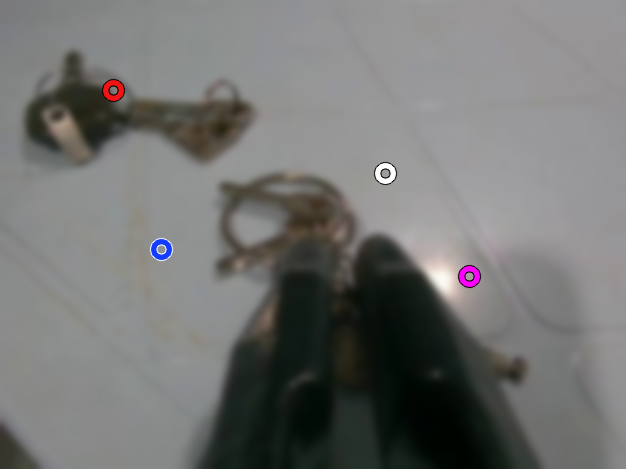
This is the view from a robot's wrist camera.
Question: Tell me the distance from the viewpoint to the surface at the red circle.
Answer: I'd estimate 17.1 cm.

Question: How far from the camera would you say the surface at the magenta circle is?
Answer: The surface at the magenta circle sits about 11.7 cm away.

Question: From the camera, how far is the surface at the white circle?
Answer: Close to 14.4 cm.

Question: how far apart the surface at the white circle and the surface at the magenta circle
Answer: 4.8 cm or so.

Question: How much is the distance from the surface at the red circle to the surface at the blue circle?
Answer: Looks like 9.2 cm.

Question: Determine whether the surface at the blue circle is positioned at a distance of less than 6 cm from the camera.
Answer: No.

